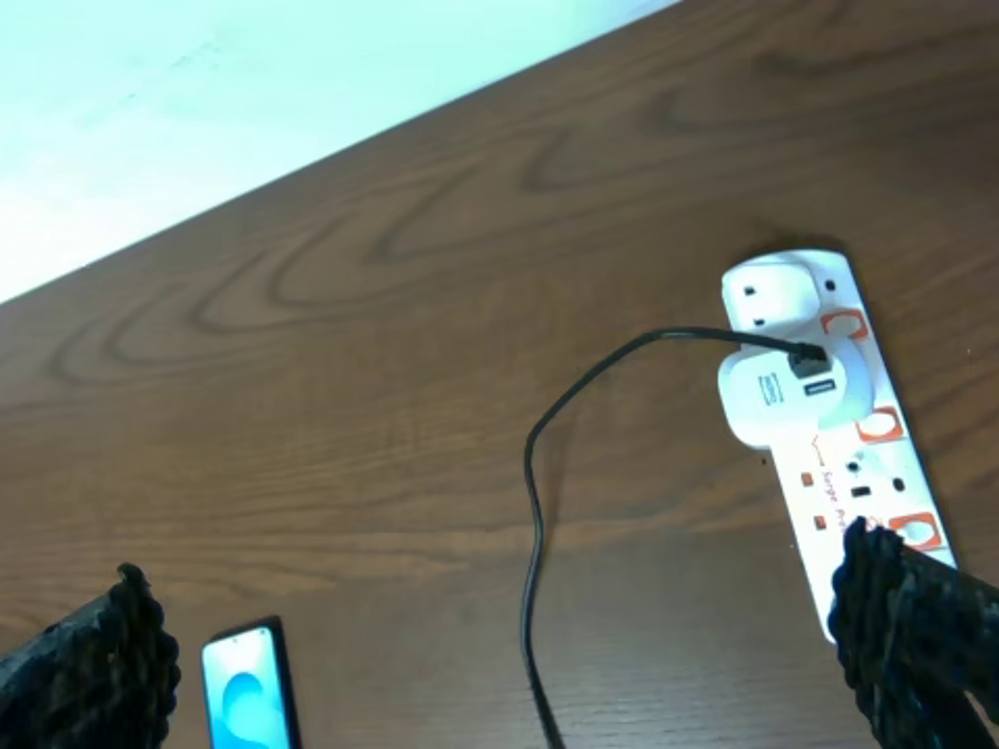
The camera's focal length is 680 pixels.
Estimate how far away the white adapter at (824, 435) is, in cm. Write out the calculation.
Actual span ≈ 6.6 cm
Edge pixels: (773, 454), (900, 409)
Span in the image = √((900 - 773)² + (454 - 409)²) = 135 px
Depth = focal length × actual span / span in the image = 680 × 6.6 / 135 = 33.2 cm
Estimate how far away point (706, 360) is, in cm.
40.5
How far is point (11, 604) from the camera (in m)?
0.63
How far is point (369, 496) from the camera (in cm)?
48.7
